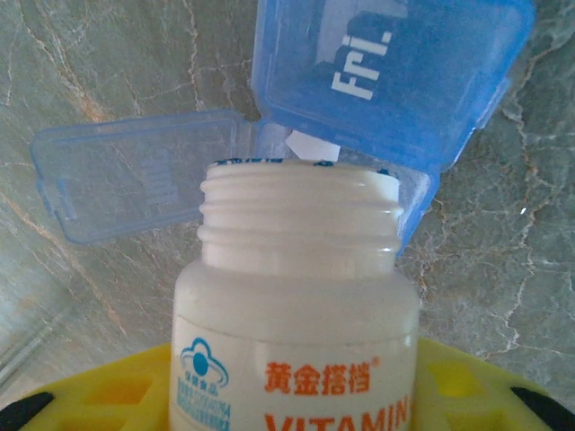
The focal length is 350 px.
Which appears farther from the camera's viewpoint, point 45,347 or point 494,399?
point 45,347

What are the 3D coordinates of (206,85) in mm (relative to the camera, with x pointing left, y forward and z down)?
(21, 98, -36)

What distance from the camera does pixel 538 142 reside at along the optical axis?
75 millimetres

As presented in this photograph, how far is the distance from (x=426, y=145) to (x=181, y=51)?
0.221 feet

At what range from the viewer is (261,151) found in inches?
4.05

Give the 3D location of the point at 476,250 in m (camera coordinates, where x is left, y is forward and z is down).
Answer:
(-0.054, 0.098, 0.009)

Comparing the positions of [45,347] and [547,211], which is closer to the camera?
[547,211]

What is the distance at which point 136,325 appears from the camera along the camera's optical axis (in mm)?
236

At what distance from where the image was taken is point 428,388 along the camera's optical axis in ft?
0.217

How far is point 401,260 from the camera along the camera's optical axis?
0.111 meters

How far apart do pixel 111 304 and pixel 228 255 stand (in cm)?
20.2

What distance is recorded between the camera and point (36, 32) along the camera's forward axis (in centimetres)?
10.8

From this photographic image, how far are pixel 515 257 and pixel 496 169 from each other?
2.9 centimetres

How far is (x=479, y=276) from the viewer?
10.4 cm

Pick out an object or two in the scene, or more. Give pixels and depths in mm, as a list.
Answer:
- white bottle (296,296): 55 mm

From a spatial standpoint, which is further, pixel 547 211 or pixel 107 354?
pixel 107 354

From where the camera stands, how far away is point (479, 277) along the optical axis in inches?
4.11

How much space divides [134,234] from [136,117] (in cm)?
6.5
